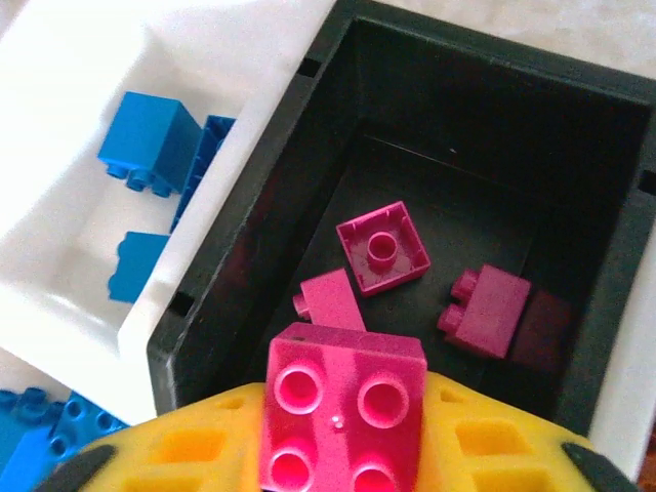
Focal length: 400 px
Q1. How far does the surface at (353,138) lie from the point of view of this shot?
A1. 200mm

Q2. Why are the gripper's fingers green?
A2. They aren't green; they're yellow.

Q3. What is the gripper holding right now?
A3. It is holding a pinkish-red toy brick with round studs.

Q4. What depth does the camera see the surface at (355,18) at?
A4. 142mm

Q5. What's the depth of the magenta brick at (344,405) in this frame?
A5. 79mm

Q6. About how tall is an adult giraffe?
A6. An adult giraffe is usually about 4.5 to 5.5 metres tall.

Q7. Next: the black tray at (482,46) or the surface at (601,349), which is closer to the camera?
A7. The surface at (601,349)

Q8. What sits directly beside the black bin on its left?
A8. A white bin with blue toy bricks in it is on the left.

